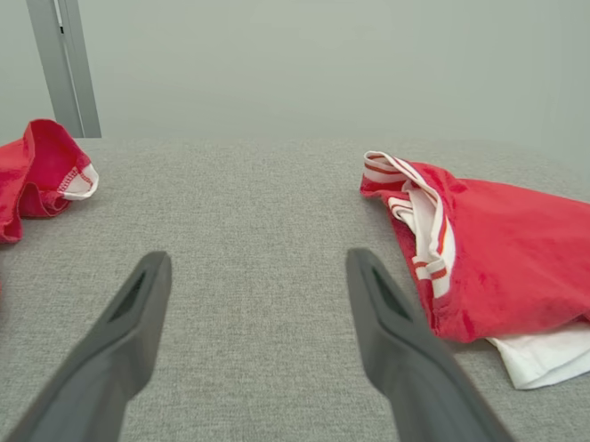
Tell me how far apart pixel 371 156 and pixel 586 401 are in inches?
7.77

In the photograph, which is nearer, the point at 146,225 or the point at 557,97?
the point at 146,225

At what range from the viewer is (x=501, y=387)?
0.720 feet

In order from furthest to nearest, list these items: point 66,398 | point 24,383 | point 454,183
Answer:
1. point 454,183
2. point 24,383
3. point 66,398

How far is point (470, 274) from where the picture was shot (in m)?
0.251

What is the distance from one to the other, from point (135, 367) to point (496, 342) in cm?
20.1

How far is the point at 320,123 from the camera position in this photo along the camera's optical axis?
76.1cm

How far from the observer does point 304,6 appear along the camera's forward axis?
66.4 centimetres

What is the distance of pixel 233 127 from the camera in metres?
0.748

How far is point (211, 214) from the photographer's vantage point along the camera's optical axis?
31.3cm

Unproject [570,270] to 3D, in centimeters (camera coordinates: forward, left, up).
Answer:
(26.6, -15.5, -2.9)

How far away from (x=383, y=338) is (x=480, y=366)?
6.67 inches

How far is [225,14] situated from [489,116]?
0.467 meters

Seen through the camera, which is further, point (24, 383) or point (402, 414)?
point (24, 383)

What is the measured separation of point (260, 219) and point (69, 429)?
0.834ft

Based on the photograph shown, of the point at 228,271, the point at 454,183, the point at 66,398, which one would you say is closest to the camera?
the point at 66,398

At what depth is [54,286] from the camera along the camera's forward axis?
23.8cm

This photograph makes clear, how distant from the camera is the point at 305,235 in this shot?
30.3 centimetres

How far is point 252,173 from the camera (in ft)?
1.232

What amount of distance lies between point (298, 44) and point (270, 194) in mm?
428

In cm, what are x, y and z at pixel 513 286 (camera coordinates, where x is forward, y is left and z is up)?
(24.3, -11.3, -3.5)

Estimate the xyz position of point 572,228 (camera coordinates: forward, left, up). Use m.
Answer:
(0.293, -0.171, -0.005)

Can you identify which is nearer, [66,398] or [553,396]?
[66,398]
